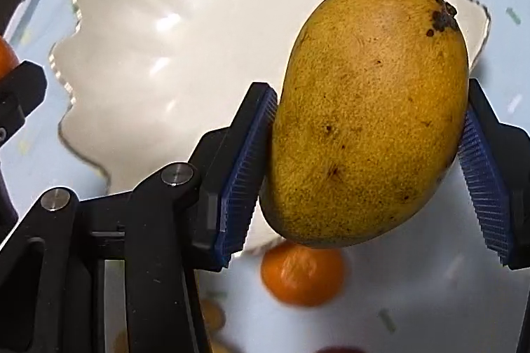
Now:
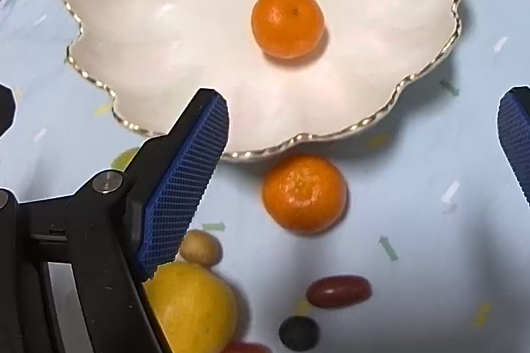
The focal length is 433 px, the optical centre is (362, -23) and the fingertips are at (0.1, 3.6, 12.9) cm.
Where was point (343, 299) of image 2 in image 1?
out of view
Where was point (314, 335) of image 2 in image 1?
out of view
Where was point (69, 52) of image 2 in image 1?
[61, 125]
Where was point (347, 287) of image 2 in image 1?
out of view
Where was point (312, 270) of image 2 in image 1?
[311, 339]
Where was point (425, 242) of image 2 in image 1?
[425, 315]
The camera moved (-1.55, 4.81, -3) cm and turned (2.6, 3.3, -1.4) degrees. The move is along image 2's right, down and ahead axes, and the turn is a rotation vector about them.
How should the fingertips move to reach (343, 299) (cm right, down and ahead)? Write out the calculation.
Match in image 1: out of view, so can't triangulate
Depth by eye ≈ 17.5 cm
Right of the camera ≈ -0.9 cm
Down from the camera ≈ 16.4 cm
From the fingertips = (right, down, depth) − fingertips = (-0.9, 16.4, 17.5) − (0.1, 3.6, 12.9) = (-1.0, 12.8, 4.6) cm
Between the fingers? no
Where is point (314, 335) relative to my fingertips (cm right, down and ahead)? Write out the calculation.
Match in image 1: out of view, so can't triangulate
Depth by eye ≈ 16.3 cm
Right of the camera ≈ -2.5 cm
Down from the camera ≈ 18.3 cm
From the fingertips = (right, down, depth) − fingertips = (-2.5, 18.3, 16.3) − (0.1, 3.6, 12.9) = (-2.6, 14.7, 3.4) cm
Between the fingers? no
